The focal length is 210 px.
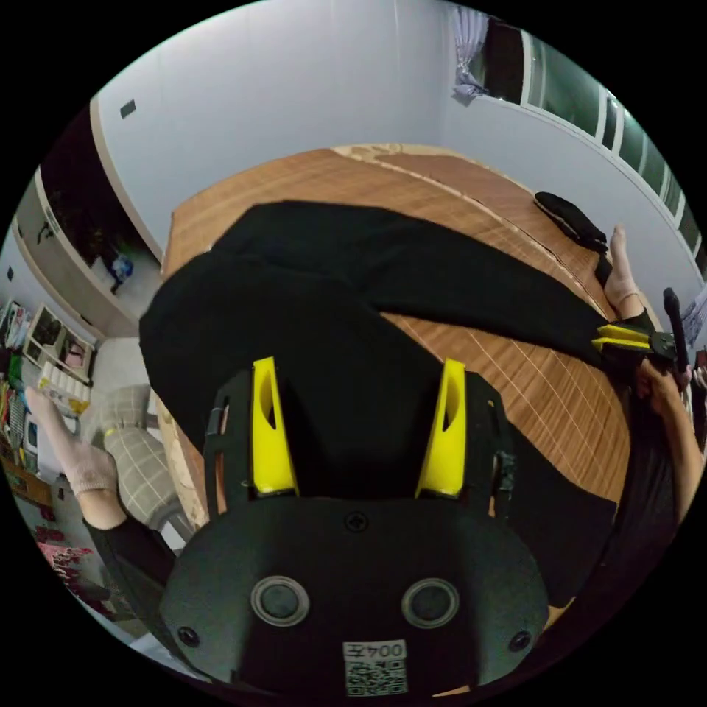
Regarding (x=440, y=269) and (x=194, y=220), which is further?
(x=194, y=220)

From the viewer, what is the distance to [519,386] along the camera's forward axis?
24.1 centimetres

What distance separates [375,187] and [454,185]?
0.312 metres

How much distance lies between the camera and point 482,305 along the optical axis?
0.280 meters

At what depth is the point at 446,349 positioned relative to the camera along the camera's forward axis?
0.267 metres

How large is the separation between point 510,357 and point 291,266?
1.224 ft

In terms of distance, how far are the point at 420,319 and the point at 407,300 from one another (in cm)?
3.3

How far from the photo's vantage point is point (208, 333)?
0.845ft

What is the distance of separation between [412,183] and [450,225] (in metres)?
0.285

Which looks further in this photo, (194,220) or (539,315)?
(194,220)

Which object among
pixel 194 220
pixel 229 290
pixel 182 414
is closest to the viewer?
pixel 182 414

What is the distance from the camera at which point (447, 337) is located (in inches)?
10.84

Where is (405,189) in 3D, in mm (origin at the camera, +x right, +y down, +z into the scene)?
(147, -508, 488)

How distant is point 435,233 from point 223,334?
16.29 inches

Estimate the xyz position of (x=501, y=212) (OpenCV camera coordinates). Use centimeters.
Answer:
(46.1, -46.8, 46.4)

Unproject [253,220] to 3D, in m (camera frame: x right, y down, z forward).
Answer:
(-0.241, -0.326, 0.388)

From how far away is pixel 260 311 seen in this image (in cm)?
26.9

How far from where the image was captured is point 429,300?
0.283 m

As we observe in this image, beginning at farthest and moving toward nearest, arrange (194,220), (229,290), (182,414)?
(194,220), (229,290), (182,414)

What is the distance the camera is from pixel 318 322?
259 millimetres

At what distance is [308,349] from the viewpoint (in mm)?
242

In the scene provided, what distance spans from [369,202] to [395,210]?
0.080 metres
